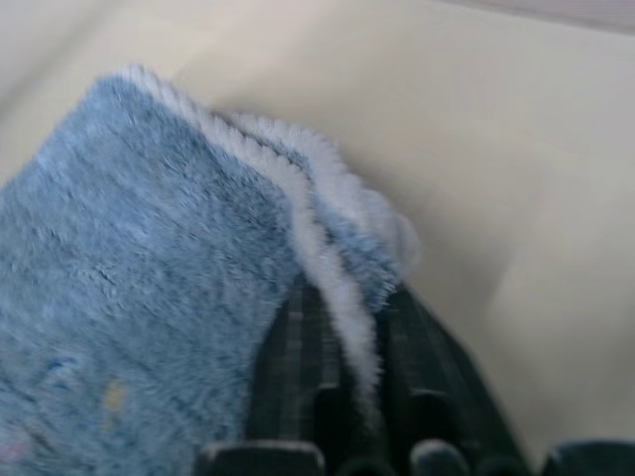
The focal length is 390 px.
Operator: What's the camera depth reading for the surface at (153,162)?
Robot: Approx. 4.4 inches.
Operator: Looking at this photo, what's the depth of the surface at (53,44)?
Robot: Approx. 8.0 inches.
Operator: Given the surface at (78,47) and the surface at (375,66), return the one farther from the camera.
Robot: The surface at (78,47).
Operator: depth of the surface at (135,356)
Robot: Approx. 3.6 inches.
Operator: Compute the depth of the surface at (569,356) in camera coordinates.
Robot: Approx. 3.4 inches.
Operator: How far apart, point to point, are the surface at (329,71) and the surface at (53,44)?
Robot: Approx. 6.2 inches.
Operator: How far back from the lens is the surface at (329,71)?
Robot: Approx. 5.9 inches.
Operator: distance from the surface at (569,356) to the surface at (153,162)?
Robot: Approx. 4.6 inches.
